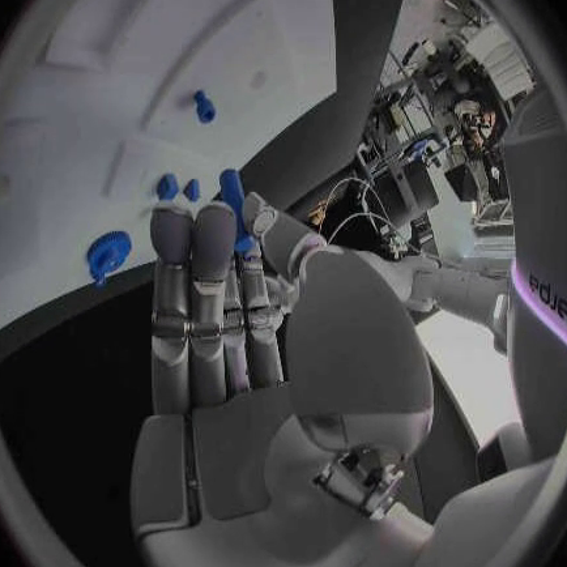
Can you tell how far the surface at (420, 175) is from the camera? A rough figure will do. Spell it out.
thirty-six inches
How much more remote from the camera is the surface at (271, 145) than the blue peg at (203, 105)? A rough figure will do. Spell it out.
five inches
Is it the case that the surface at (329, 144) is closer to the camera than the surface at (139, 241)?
no
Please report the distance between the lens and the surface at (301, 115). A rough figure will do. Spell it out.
eight inches
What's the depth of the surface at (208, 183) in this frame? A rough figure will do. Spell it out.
eight inches
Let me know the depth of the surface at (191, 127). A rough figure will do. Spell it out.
five inches
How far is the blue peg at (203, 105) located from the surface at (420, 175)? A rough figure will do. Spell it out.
fifty-five inches
